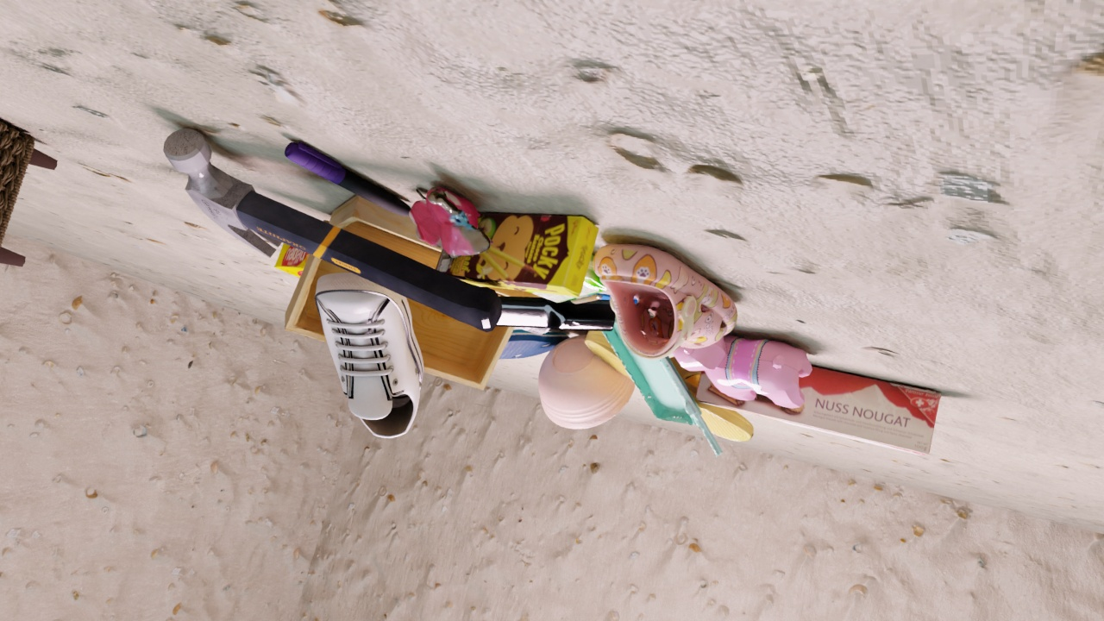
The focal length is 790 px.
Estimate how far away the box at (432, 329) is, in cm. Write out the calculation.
Edge pixels: (306, 263), (511, 332)
True span parallel to the image plane ≈ 23.9 cm
Apparent span = √((511 − 306)² + (332 − 263)²) = 216 px
Distance from the camera = focal length × true span / apparent span = 790 × 23.9 / 216 = 87.4 cm
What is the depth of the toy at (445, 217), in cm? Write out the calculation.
Edge pixels: (414, 203), (489, 247)
True span parallel to the image plane ≈ 7.3 cm
Apparent span = √((489 − 414)² + (247 − 203)²) = 87 px
Distance from the camera = focal length × true span / apparent span = 790 × 7.3 / 87 = 66.3 cm
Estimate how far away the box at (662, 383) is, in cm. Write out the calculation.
Edge pixels: (605, 331), (718, 454)
True span parallel to the image plane ≈ 20.4 cm
Apparent span = √((718 − 605)² + (454 − 331)²) = 167 px
Distance from the camera = focal length × true span / apparent span = 790 × 20.4 / 167 = 96.5 cm
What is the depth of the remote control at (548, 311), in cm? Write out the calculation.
Edge pixels: (500, 313), (615, 316)
True span parallel to the image plane ≈ 12.1 cm
Apparent span = √((615 − 500)² + (316 − 313)²) = 115 px
Distance from the camera = focal length × true span / apparent span = 790 × 12.1 / 115 = 83.1 cm
